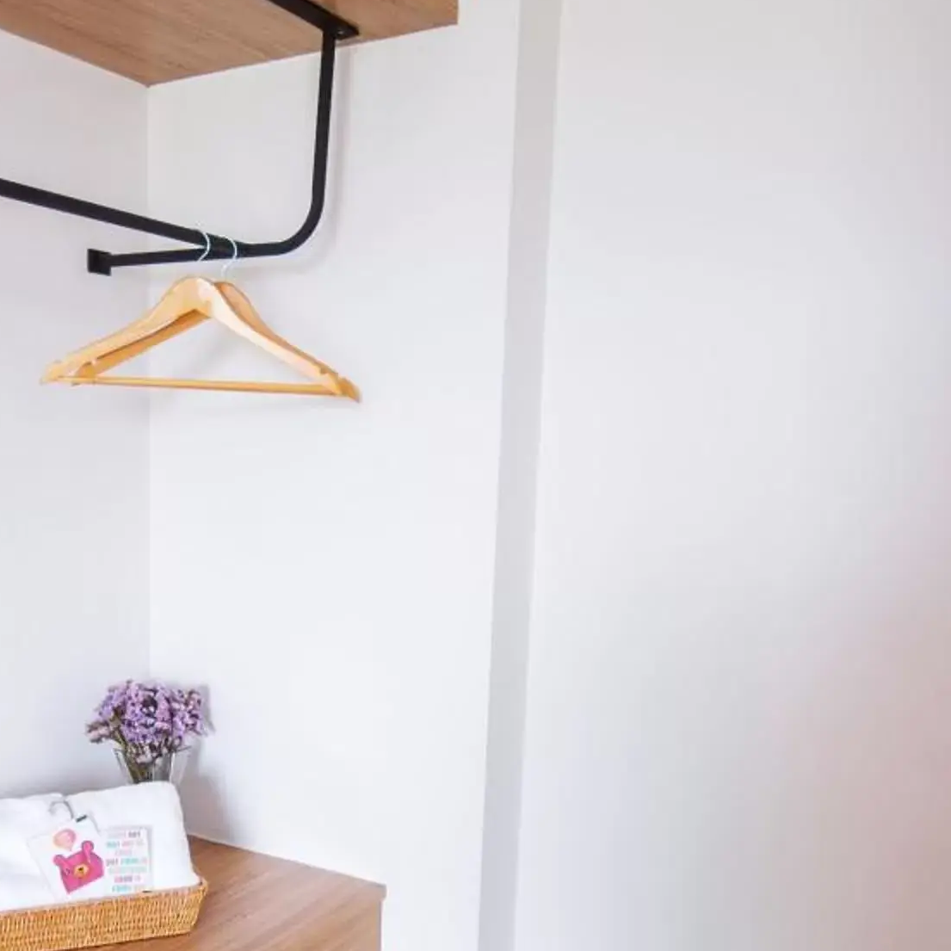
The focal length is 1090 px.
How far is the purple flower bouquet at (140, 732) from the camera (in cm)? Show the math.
Opposite edges: (86, 730), (208, 730)
Physical span ≈ 21.8 cm
Span in the image = 208 − 86 = 122 px
Distance = focal length × physical span / span in the image = 1090 × 21.8 / 122 = 194.8 cm
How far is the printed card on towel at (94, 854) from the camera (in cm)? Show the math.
Opposite edges: (48, 847), (152, 847)
Physical span ≈ 16.3 cm
Span in the image = 152 − 48 = 104 px
Distance = focal length × physical span / span in the image = 1090 × 16.3 / 104 = 170.8 cm
